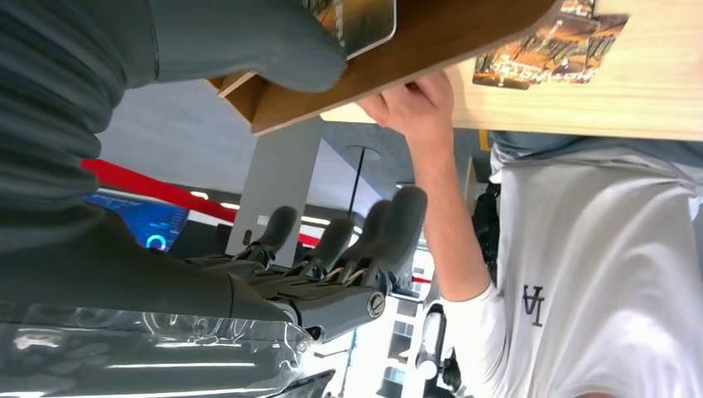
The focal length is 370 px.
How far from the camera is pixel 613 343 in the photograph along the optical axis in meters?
0.456

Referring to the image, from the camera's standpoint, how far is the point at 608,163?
521 mm

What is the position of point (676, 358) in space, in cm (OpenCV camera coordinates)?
(38.1, 18.7, 43.0)

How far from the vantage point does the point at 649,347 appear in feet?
1.441

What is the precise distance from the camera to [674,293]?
44.5cm

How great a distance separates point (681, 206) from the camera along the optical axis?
0.475 metres

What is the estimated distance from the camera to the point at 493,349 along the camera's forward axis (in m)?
0.528

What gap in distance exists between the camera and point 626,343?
45.0 cm

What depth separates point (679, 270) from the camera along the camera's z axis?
17.79 inches

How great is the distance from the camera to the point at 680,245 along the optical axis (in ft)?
1.513
